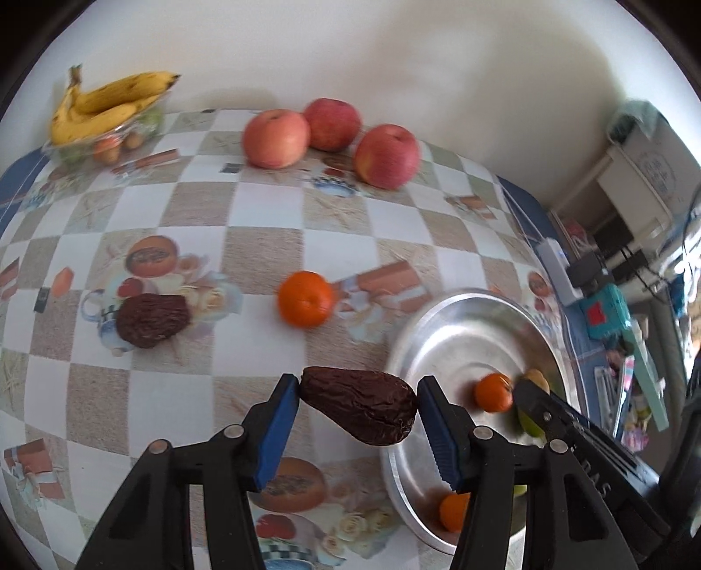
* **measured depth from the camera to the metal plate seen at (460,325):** 23 cm
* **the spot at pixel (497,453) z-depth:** 6 cm
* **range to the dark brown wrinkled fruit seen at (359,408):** 10 cm
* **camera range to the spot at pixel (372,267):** 23 cm
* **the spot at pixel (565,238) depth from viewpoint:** 48 cm
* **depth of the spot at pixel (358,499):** 15 cm
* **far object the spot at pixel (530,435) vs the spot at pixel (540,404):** the spot at pixel (530,435)
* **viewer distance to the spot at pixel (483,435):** 7 cm
